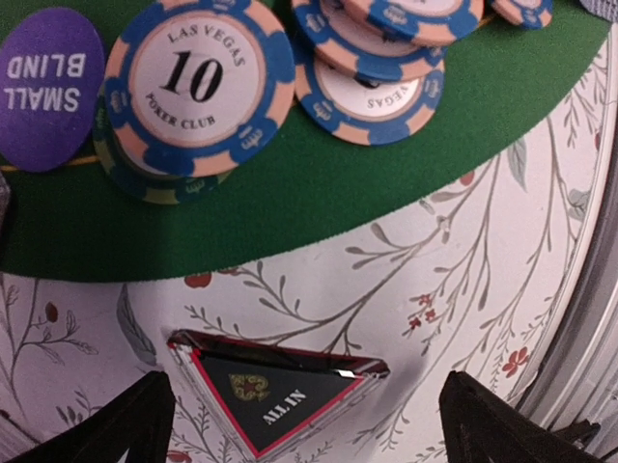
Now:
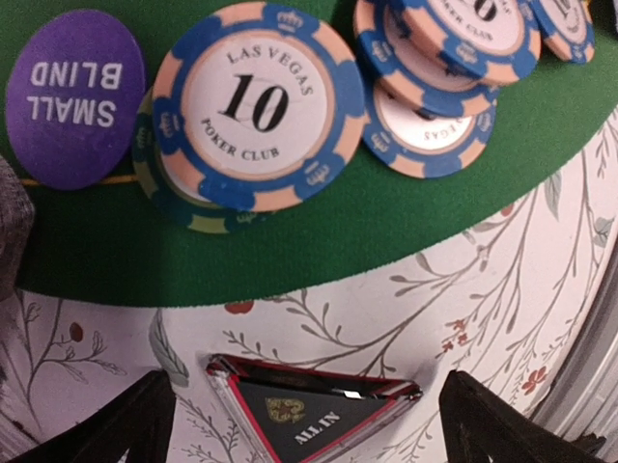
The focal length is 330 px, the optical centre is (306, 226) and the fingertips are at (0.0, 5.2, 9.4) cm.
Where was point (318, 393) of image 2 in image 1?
[281, 369]
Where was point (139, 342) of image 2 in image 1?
[108, 320]
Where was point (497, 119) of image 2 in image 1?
[447, 86]
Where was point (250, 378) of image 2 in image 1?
[212, 352]
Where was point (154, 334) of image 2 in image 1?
[122, 311]
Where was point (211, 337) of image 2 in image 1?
[174, 312]
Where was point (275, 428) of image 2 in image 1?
[242, 407]
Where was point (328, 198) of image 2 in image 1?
[275, 168]
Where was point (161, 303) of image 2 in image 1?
[125, 278]
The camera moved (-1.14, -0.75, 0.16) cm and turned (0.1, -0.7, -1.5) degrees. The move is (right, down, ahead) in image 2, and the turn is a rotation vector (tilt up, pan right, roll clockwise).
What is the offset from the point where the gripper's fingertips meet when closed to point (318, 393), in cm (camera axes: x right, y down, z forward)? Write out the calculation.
In image 1: (281, 369)
Lens distortion: too large to triangulate
Depth ≈ 8.9 cm
Right of the camera ≈ 0.4 cm
Down from the camera ≈ 5.0 cm
Offset = (right, down, depth) - fingertips = (0.4, 5.0, 8.9) - (0.0, 5.2, 9.4) = (0.4, -0.2, -0.5) cm
Is that point where the fingertips would close? yes
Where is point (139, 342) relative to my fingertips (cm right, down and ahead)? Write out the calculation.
In image 1: (108, 320)
Lens distortion: too large to triangulate
Depth ≈ 8.9 cm
Right of the camera ≈ -5.2 cm
Down from the camera ≈ 3.6 cm
Offset = (right, down, depth) - fingertips = (-5.2, 3.6, 8.9) - (0.0, 5.2, 9.4) = (-5.2, -1.6, -0.5) cm
Is that point where the fingertips would close? no
